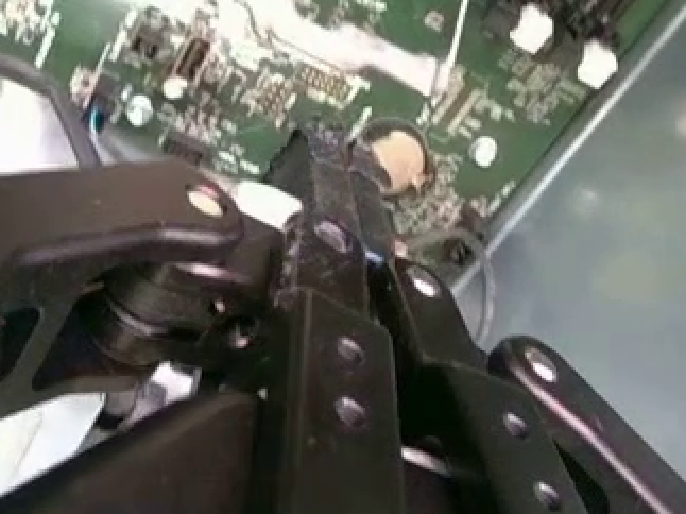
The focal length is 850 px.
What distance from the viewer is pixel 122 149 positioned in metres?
0.250

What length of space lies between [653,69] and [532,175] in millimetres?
46

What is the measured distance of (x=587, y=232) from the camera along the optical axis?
0.226m

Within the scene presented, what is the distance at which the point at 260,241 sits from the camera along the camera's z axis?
0.120m

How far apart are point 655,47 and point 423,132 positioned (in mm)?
65

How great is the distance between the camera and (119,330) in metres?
0.107

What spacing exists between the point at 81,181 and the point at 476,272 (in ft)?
0.594

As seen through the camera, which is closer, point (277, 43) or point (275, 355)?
point (275, 355)

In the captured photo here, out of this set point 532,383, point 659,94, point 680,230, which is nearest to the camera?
point 532,383

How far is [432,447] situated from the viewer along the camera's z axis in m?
0.100

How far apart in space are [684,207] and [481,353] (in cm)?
9.8

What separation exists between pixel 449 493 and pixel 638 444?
0.037 m

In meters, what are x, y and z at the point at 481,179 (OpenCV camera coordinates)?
(0.041, -0.023, 0.258)

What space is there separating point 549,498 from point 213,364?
4.5 cm

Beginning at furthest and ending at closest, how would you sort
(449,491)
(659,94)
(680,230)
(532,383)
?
(659,94)
(680,230)
(532,383)
(449,491)

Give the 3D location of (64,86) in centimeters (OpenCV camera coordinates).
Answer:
(-7.9, -4.8, 23.1)

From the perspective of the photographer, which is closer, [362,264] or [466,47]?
[362,264]

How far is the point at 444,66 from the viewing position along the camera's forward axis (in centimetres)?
23.5

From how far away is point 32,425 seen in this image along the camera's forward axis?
19.4 cm

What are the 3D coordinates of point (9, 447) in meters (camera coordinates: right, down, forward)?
(-0.080, 0.046, 0.198)

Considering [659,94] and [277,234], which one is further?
[659,94]

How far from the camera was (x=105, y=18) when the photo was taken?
0.724 feet

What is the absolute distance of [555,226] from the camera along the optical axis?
24.0cm
